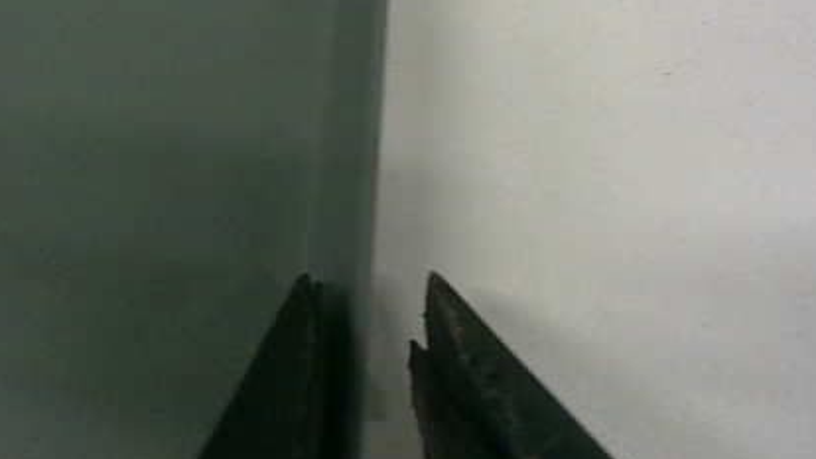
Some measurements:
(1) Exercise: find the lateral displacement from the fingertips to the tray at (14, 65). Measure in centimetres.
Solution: 5.6 centimetres to the left.
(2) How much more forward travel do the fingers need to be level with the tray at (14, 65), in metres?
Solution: 0.043 metres.
